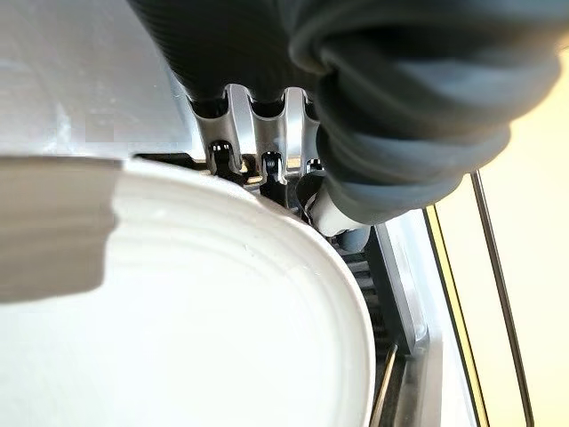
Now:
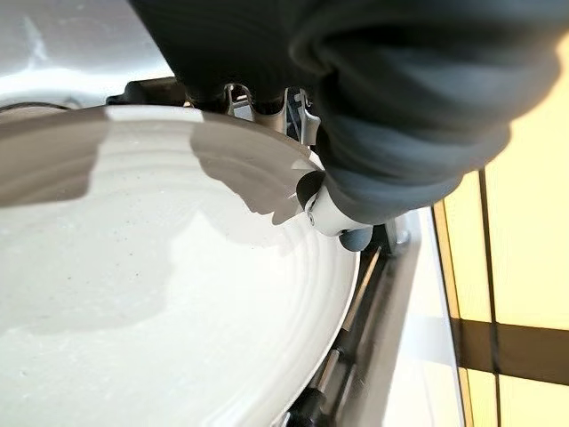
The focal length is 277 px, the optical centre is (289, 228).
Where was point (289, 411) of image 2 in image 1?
out of view
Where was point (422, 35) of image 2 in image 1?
on the gripper
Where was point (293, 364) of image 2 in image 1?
out of view
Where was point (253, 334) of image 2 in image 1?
out of view
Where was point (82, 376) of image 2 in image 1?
out of view
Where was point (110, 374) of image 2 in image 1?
out of view
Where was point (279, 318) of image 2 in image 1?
out of view
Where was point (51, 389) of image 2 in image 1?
out of view
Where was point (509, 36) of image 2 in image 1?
on the gripper
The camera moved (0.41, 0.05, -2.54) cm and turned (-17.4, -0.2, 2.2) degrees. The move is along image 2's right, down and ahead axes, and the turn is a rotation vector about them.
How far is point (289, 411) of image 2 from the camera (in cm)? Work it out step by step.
In image 1: out of view, so can't triangulate
Estimated depth ≈ 18.8 cm
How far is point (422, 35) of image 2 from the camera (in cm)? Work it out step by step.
In image 1: it moves with the camera, so can't triangulate
Estimated depth ≈ 4.1 cm
